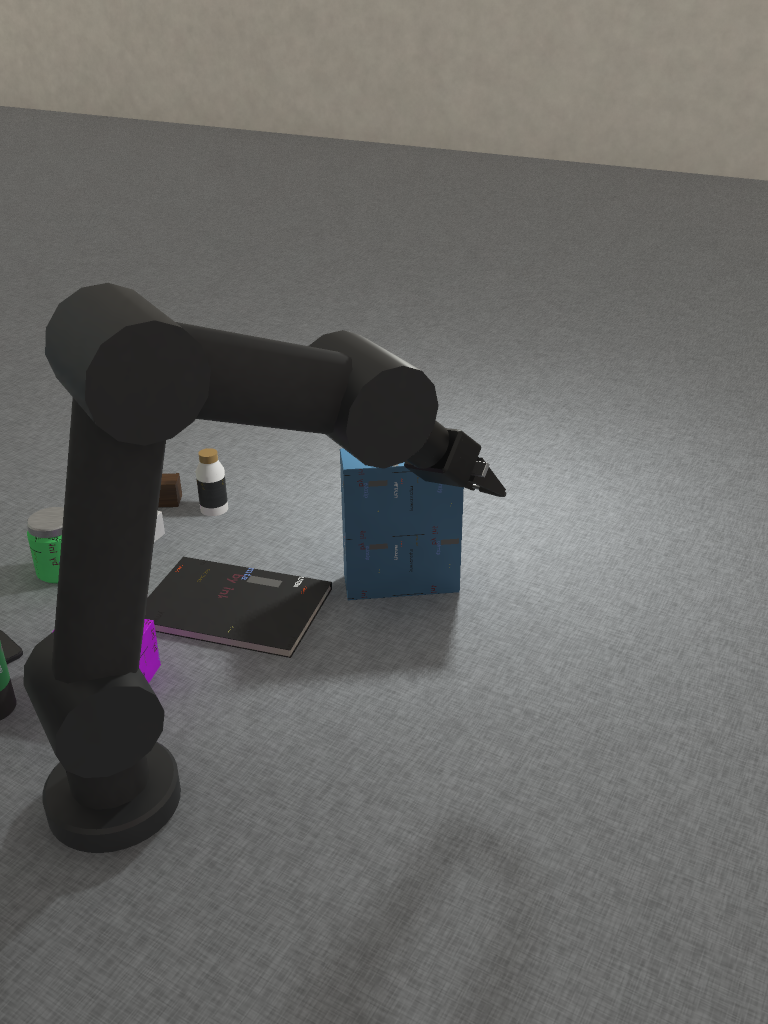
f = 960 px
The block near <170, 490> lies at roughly 158 centimetres from the camera.
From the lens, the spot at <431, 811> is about 104 centimetres away.
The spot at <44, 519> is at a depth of 138 centimetres.
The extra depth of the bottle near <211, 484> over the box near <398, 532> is 22 centimetres.
